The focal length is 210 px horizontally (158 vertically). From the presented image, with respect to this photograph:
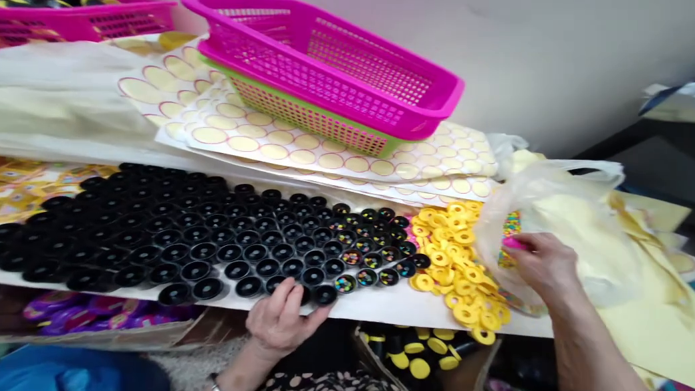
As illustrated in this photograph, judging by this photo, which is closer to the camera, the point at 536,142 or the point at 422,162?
the point at 422,162

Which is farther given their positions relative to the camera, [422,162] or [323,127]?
[422,162]

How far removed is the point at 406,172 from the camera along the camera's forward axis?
361mm

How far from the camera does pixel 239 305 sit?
0.879ft

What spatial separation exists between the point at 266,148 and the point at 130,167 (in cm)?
22.8

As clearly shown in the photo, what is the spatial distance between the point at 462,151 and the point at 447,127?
90mm

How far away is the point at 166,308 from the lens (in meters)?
0.370

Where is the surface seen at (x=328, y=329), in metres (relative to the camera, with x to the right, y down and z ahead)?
(-0.034, 0.316, 0.361)

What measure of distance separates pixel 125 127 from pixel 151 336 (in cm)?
45.3

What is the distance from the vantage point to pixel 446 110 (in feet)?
0.871

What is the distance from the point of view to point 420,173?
361 millimetres

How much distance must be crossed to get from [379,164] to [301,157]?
12.8 cm

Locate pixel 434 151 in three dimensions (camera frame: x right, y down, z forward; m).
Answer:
(0.168, -0.114, 0.416)

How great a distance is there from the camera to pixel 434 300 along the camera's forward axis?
1.017 ft

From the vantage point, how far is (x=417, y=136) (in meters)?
0.288

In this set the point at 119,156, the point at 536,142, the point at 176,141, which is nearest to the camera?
the point at 176,141

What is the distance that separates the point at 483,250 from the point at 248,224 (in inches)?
14.41

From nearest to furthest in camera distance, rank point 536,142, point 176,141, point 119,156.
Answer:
point 176,141 < point 119,156 < point 536,142

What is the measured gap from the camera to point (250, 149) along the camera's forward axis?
321 mm

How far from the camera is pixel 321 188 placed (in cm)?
35.9

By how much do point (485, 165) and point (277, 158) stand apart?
1.236 feet

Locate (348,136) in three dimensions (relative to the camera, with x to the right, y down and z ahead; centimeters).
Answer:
(0.1, -11.8, 33.2)

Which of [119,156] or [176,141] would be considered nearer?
[176,141]
